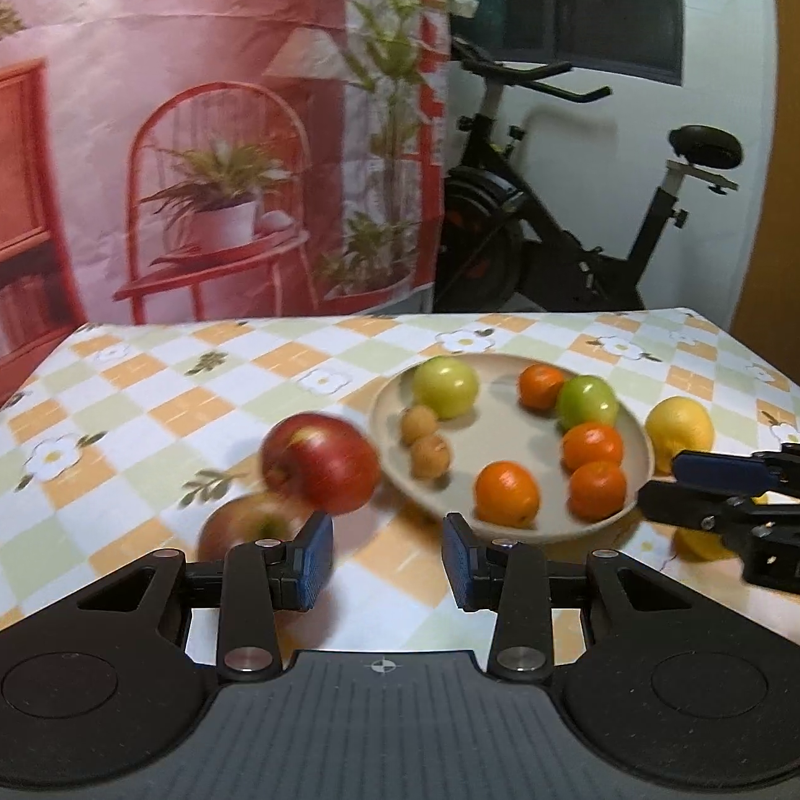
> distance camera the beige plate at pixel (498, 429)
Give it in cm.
It's roughly 33.9 cm from the lens.
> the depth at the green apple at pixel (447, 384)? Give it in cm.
Estimated at 32.7 cm.
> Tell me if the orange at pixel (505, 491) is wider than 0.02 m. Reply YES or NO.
YES.
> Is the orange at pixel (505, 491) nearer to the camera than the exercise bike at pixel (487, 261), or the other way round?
The orange.
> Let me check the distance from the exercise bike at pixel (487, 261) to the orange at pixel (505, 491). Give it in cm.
roughly 127.5 cm
